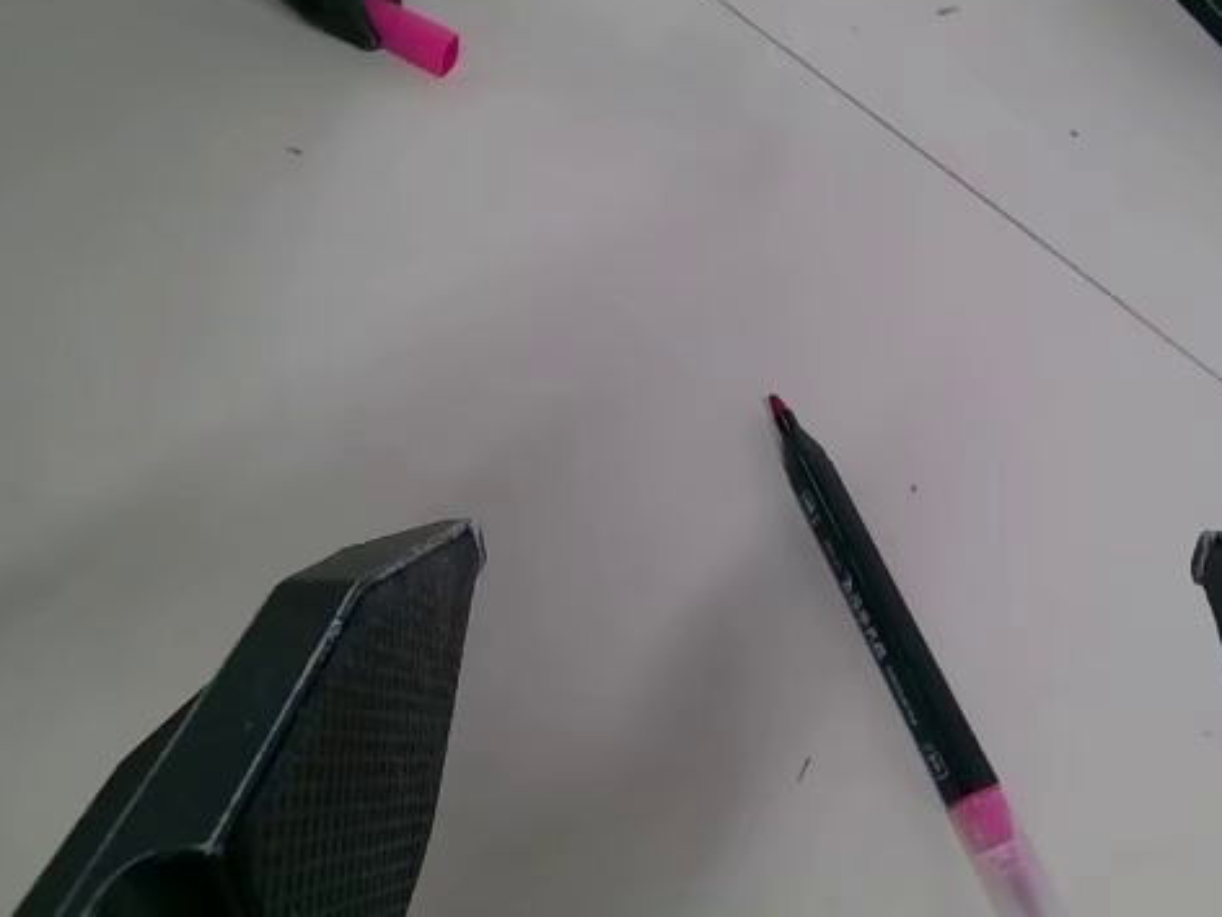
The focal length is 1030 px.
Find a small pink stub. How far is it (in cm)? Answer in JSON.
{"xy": [410, 34], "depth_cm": 27.4}
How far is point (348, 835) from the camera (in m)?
0.07
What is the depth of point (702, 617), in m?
0.22
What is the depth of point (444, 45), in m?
0.28
